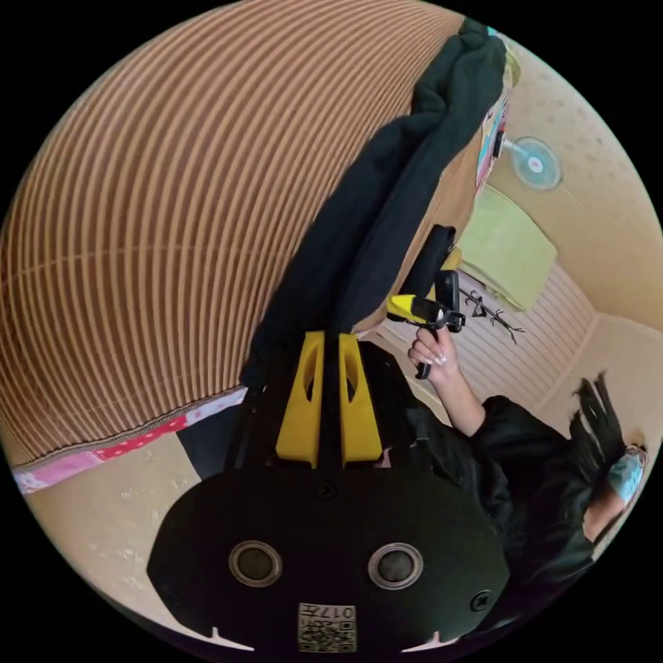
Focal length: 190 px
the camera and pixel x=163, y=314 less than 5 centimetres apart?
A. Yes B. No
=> B
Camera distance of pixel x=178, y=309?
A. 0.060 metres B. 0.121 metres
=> B
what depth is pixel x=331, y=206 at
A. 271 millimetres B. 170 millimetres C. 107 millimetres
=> B
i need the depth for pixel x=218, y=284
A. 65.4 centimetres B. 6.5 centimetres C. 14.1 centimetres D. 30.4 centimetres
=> C
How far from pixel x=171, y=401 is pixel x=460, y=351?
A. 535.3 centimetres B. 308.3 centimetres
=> B
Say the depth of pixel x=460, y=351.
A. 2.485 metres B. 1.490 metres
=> A
